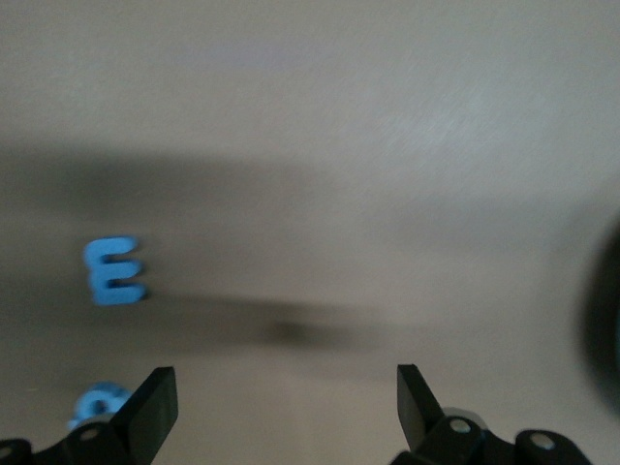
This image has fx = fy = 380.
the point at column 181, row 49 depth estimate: 18.3cm.
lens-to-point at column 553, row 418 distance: 24.0cm.
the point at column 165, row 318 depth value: 21.1cm.
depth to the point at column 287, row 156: 19.7cm.
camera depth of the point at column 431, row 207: 20.7cm.
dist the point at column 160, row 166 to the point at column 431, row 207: 14.7cm.
